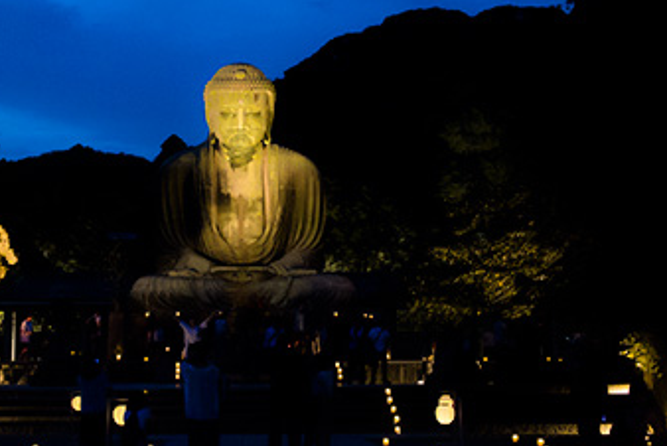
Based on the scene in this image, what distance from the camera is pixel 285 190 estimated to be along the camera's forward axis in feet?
109

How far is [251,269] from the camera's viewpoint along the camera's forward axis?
32655mm

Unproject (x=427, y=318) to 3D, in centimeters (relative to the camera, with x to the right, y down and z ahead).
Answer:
(229, 235, 3558)

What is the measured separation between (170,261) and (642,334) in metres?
15.1

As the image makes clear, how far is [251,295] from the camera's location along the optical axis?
104 feet

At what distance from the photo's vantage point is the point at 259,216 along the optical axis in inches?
1307

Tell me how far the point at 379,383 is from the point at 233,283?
4647mm

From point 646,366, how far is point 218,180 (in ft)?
46.9

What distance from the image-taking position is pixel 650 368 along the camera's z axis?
69.7 ft

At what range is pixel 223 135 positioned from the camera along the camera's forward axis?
108 feet

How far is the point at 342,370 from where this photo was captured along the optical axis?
31.3 metres

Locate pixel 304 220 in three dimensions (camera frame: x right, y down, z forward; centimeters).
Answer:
(-67, -7, 3358)

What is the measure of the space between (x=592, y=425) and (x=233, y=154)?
16.7 metres

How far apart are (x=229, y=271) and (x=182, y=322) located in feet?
5.29

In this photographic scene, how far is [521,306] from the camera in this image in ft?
96.3

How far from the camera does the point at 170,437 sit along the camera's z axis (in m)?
23.9

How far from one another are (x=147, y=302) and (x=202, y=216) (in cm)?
252

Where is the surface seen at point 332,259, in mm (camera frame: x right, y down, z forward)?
(-43, 1288, 50859)
